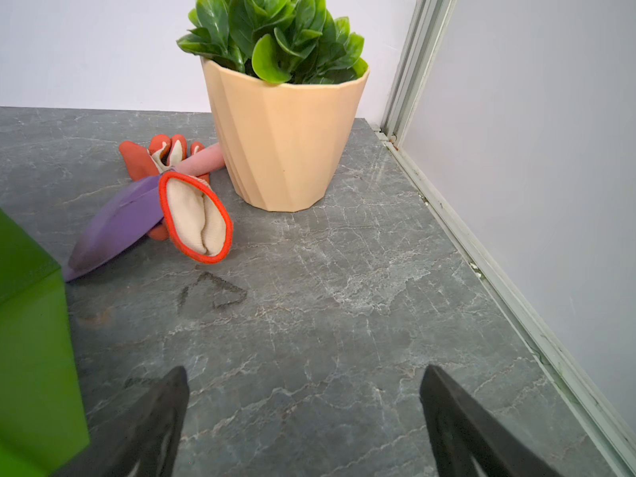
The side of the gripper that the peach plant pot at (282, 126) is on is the left.
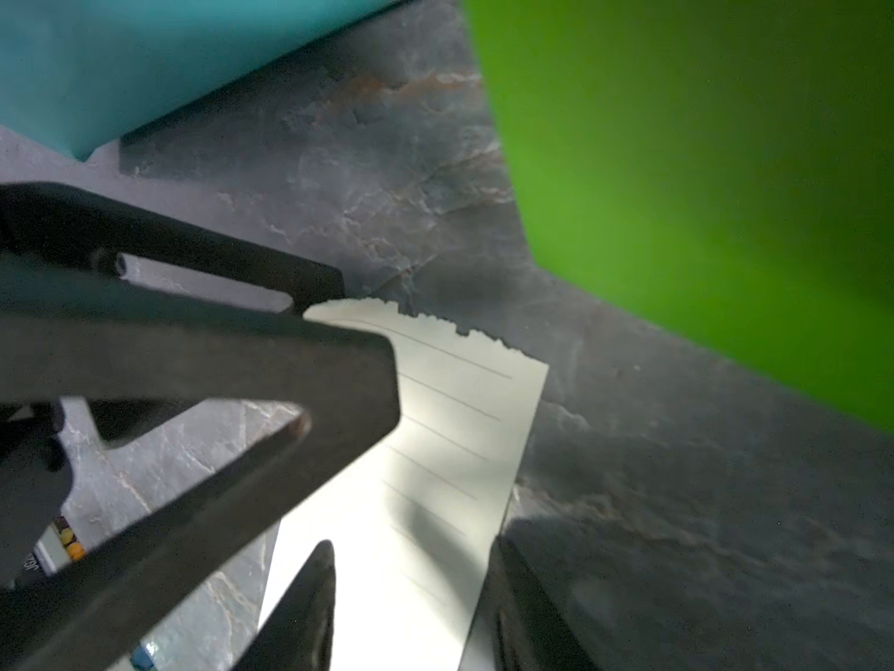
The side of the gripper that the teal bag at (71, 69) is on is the left.
